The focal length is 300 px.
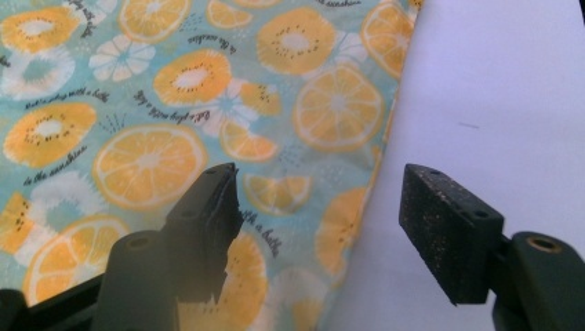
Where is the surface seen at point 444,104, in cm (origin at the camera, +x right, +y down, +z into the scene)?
(8.6, -3.5, 16.6)

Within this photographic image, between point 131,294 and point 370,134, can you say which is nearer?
point 131,294

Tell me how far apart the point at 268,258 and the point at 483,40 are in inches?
7.34

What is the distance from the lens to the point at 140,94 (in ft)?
0.557

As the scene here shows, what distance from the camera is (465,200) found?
7.5 cm

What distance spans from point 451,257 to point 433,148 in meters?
0.093

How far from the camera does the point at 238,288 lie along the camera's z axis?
119mm

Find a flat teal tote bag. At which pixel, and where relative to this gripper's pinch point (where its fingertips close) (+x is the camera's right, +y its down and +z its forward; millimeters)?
[171,104], offset (-75, -43, 53)

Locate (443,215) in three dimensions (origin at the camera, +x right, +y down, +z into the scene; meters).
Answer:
(0.039, 0.013, 0.077)

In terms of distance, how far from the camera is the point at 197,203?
7.7 cm

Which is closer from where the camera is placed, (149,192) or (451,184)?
(451,184)

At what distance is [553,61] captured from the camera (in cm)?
17.8

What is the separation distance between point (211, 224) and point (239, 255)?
0.054 m

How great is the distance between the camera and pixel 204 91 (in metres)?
0.169

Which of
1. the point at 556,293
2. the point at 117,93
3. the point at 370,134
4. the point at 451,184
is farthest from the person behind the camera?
the point at 117,93

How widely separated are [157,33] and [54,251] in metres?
0.139

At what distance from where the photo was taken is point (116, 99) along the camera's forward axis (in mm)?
168

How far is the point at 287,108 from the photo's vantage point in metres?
0.159
